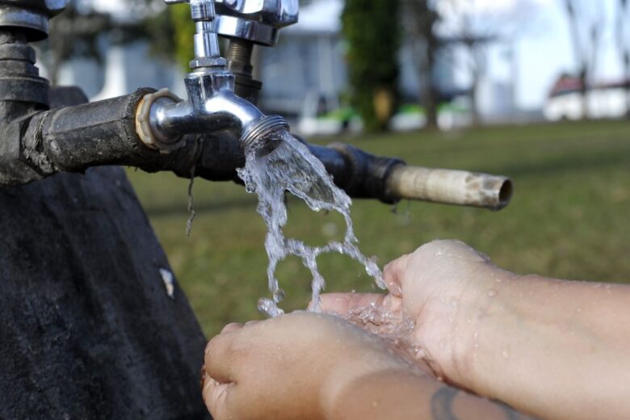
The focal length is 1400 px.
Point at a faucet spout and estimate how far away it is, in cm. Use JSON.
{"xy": [202, 113], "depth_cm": 85.1}
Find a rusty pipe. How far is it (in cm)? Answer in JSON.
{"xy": [449, 187], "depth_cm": 107.8}
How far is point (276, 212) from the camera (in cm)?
92.6
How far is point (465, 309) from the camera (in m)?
0.848
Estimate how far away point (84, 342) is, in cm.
99.8
